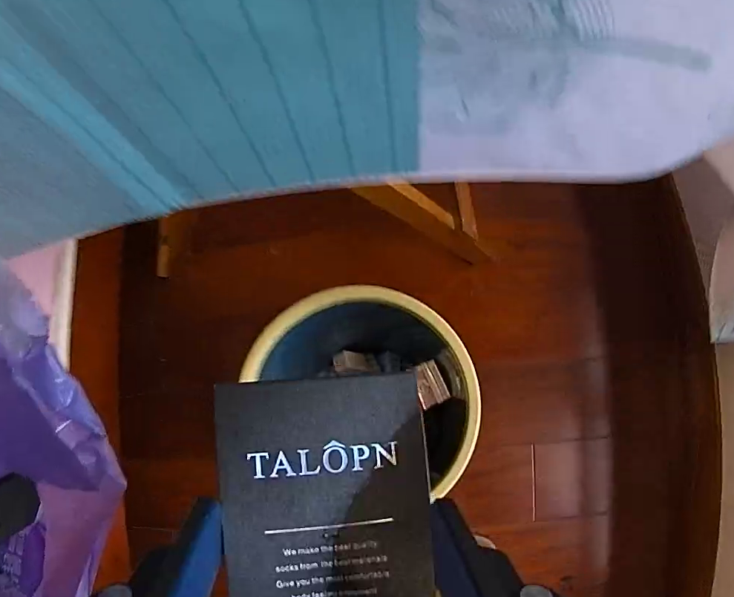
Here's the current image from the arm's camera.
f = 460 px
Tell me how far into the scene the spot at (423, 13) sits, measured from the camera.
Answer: 10.0 centimetres
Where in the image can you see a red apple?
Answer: Can't see any red apple
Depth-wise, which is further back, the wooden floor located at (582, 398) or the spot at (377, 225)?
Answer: The spot at (377, 225)
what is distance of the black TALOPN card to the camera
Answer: 11.1 centimetres
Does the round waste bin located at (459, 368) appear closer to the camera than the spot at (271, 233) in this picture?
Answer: Yes
